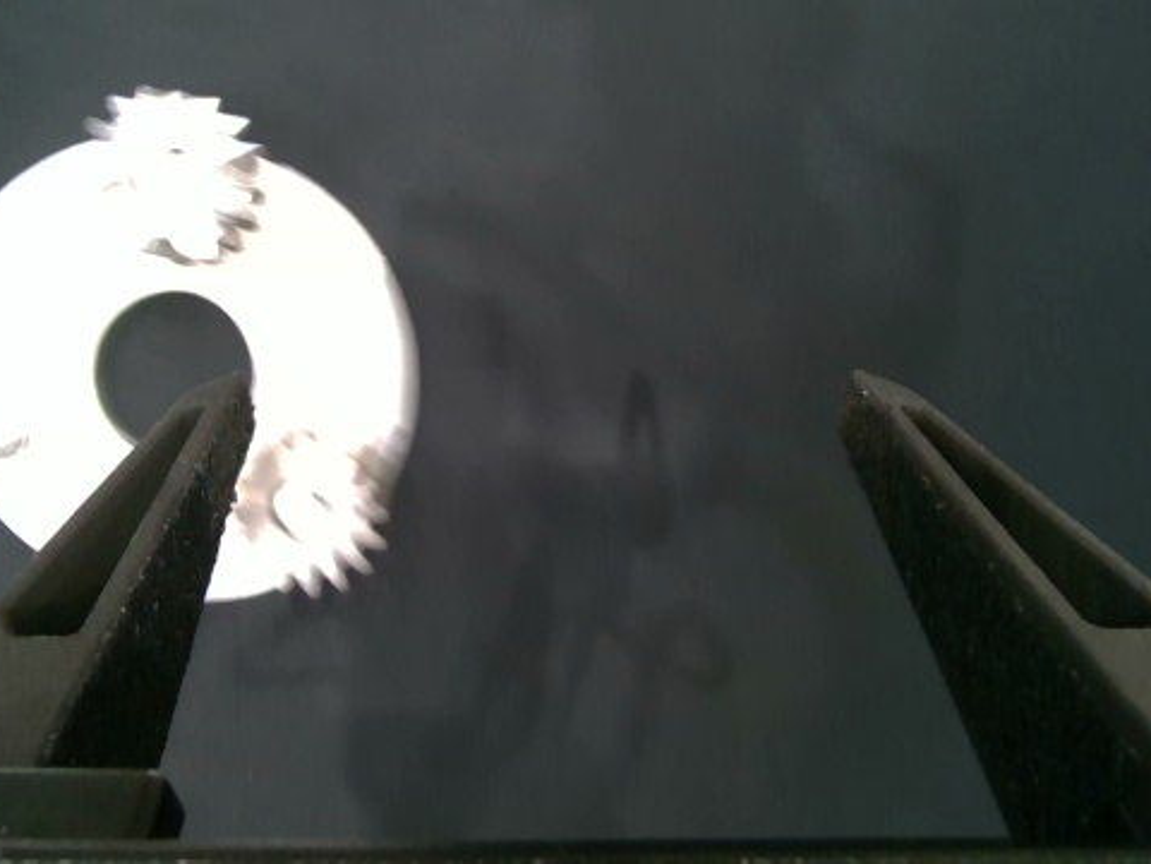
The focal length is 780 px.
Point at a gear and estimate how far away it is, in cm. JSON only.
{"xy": [188, 159], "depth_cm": 19.8}
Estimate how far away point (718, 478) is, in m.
0.250
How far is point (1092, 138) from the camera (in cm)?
24.1
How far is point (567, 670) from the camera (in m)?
0.257
